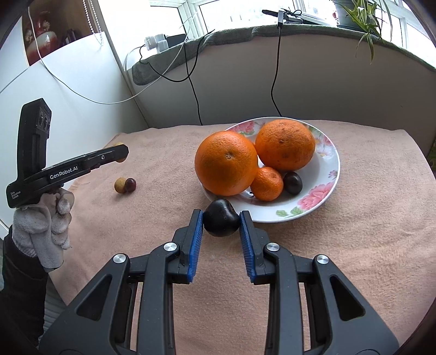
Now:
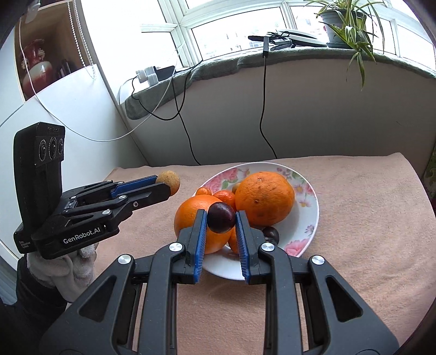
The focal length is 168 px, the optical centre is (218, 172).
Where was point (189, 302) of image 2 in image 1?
[206, 258]
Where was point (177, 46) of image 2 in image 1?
[184, 21]
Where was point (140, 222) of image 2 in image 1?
[146, 179]
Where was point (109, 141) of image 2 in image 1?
[114, 104]
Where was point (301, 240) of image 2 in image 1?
[325, 184]
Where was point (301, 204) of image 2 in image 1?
[320, 154]
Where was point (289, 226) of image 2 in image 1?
[311, 174]
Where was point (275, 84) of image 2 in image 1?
[288, 54]
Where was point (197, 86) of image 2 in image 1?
[210, 51]
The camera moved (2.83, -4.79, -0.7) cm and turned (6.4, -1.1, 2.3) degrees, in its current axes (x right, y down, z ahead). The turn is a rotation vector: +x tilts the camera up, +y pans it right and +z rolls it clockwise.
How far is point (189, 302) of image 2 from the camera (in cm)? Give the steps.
Same point in image 1: (206, 258)
Lens distortion: too large to triangulate
Depth ≈ 15.3 cm
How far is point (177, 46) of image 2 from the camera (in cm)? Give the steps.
Same point in image 1: (184, 21)
Lens distortion: too large to triangulate
Depth ≈ 90.1 cm
